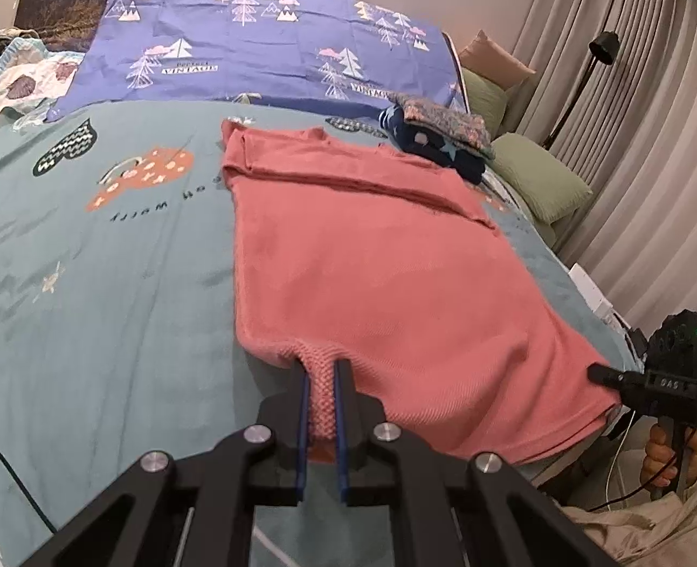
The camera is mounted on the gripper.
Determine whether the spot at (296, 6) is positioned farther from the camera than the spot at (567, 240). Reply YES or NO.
NO

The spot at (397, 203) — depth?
40.9 centimetres

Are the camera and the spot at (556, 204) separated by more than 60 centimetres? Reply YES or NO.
YES

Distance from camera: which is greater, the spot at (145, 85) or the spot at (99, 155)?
the spot at (145, 85)

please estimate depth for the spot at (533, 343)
29.8 centimetres

